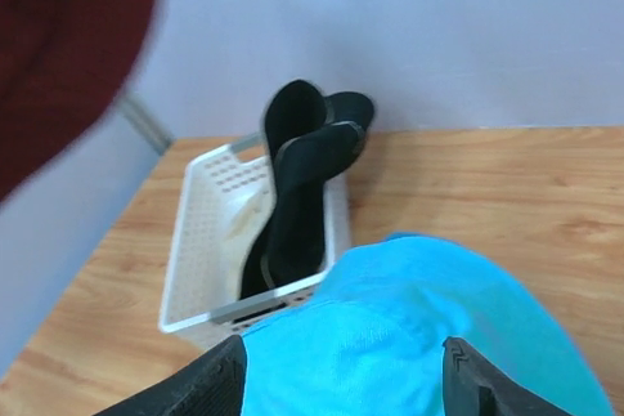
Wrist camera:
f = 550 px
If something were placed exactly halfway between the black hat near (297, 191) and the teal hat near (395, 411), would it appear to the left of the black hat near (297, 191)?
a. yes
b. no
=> b.
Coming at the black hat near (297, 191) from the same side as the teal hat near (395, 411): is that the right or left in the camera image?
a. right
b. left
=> a.
